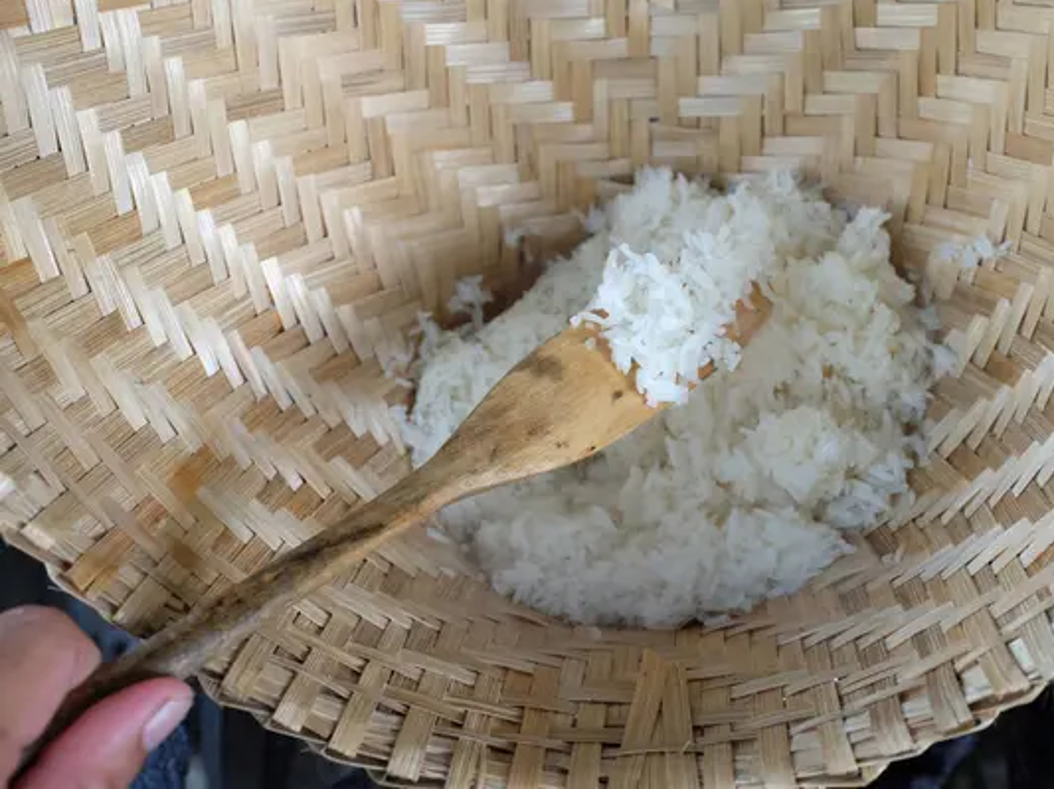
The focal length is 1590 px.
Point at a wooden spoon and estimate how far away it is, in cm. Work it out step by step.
Location: (465, 463)
Edges: (44, 736), (756, 291)
Size in the image = √((756 - 44)² + (736 - 291)²) = 840 px
Actual size ≈ 26.2 cm
Depth = focal length × actual size / size in the image = 1590 × 26.2 / 840 = 49.6 cm
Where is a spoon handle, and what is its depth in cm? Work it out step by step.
Location: (252, 600)
Edges: (22, 758), (438, 485)
Size in the image = √((438 - 22)² + (758 - 485)²) = 498 px
Actual size ≈ 13.9 cm
Depth = focal length × actual size / size in the image = 1590 × 13.9 / 498 = 44.4 cm
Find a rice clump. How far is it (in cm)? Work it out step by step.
Location: (726, 432)
Edges: (485, 570), (888, 262)
Size in the image = √((888 - 485)² + (570 - 262)²) = 507 px
Actual size ≈ 17.5 cm
Depth = focal length × actual size / size in the image = 1590 × 17.5 / 507 = 54.9 cm
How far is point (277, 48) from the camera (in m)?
0.532
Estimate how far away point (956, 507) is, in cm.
51.8
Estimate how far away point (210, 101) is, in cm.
51.9
